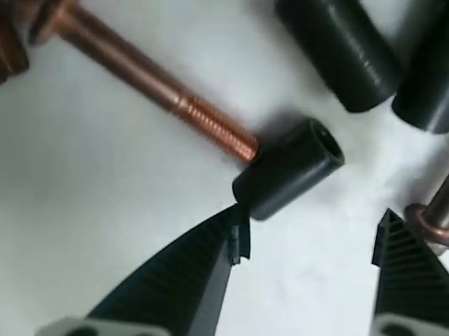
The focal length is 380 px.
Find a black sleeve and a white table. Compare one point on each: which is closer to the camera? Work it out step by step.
Black sleeve: at (287, 169), depth ≈ 11.2 cm
White table: at (78, 197), depth ≈ 13.8 cm
Comparison: 11.2 < 13.8
Answer: black sleeve
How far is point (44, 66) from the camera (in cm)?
10.9
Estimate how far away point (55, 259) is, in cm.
15.9
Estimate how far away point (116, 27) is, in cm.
10.1
